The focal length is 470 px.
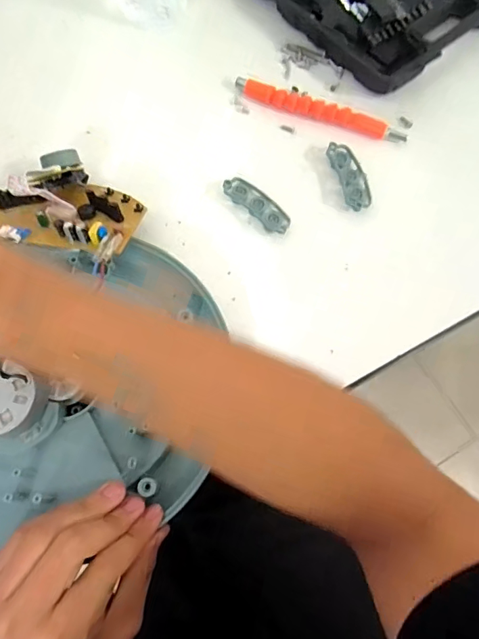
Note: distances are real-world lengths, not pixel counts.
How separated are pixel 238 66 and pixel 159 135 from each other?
109mm

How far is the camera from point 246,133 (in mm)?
445

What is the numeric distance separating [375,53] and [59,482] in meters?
0.470

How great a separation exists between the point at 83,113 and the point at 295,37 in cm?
22.5

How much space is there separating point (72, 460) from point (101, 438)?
0.024m

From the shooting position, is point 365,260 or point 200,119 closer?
point 365,260

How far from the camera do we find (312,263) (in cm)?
40.0

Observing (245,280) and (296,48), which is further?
(296,48)

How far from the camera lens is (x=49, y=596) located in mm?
262

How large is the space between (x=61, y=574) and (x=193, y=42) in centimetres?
47.7

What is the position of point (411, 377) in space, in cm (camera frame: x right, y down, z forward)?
(35.3, 11.9, 97.2)

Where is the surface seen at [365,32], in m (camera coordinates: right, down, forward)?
(0.125, -0.285, 0.468)

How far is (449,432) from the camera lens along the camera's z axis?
1045 mm

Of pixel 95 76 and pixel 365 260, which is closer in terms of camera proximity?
pixel 365 260

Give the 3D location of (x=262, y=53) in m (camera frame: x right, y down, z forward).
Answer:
(0.023, -0.266, 0.472)

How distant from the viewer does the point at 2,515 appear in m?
0.318

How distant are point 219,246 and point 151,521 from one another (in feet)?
0.733

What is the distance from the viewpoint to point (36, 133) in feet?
1.470

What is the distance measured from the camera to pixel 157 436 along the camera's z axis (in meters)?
0.330

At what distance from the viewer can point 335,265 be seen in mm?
399

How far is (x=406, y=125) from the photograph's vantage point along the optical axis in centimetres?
44.1
